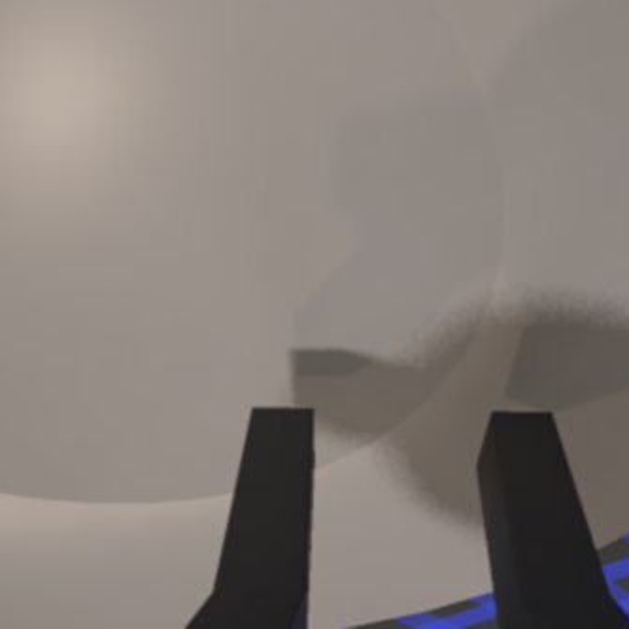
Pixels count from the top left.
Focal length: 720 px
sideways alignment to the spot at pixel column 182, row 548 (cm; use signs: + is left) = 5
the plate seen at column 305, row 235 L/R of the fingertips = left
